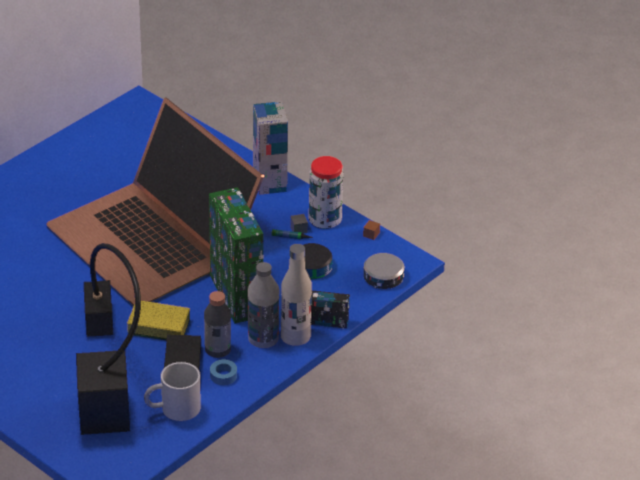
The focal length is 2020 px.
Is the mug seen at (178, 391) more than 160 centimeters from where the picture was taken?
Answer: Yes.
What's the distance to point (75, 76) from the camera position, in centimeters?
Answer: 459
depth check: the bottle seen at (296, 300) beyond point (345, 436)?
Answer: No.
